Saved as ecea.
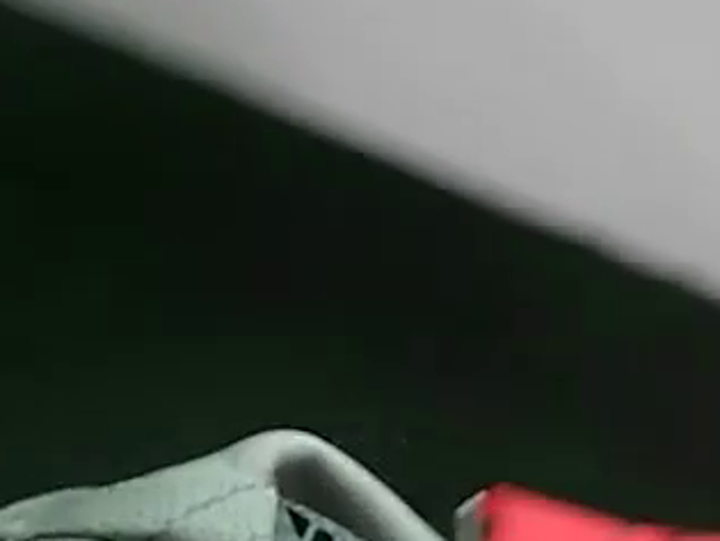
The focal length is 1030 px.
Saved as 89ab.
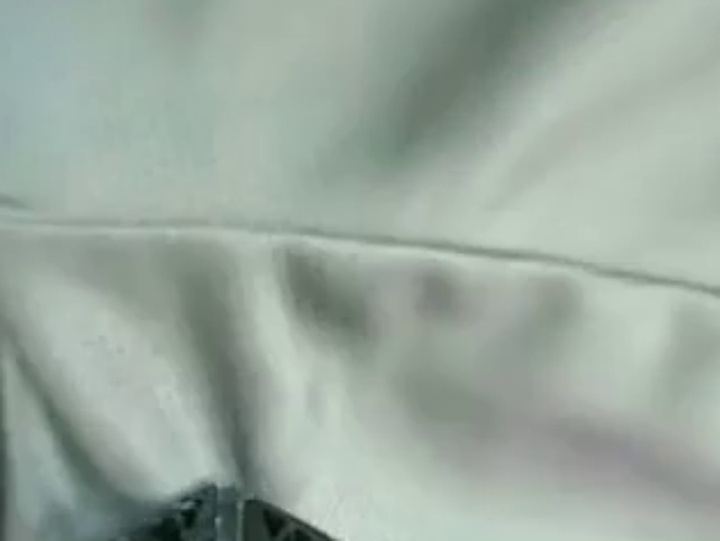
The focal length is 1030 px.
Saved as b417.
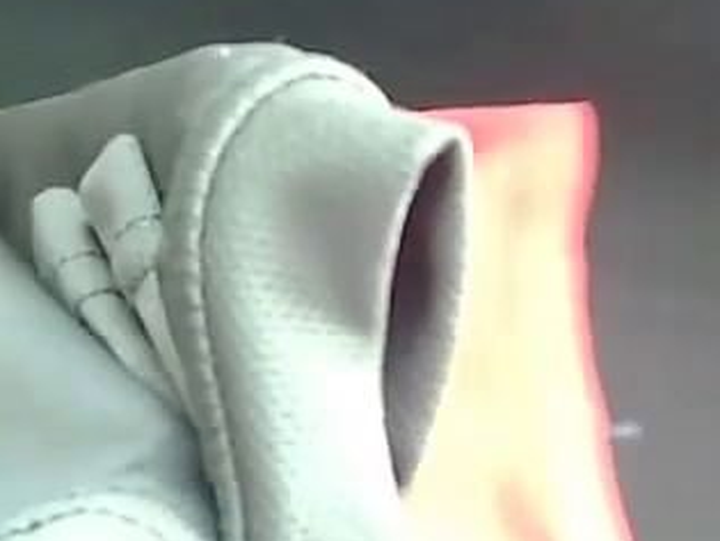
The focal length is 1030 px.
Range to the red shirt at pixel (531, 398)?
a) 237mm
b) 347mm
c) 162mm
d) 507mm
b
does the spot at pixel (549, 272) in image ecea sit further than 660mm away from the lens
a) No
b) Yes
a
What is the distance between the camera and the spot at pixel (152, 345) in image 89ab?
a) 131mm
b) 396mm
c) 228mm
a
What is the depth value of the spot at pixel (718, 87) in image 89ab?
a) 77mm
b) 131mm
b
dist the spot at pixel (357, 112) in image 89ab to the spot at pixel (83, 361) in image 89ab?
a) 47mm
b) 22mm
a
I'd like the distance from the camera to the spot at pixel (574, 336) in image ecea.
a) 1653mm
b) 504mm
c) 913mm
b
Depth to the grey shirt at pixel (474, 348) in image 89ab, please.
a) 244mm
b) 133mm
b
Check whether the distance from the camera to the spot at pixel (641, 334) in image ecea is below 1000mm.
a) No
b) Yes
b
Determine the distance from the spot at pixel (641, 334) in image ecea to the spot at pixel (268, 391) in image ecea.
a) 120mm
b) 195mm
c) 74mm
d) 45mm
b
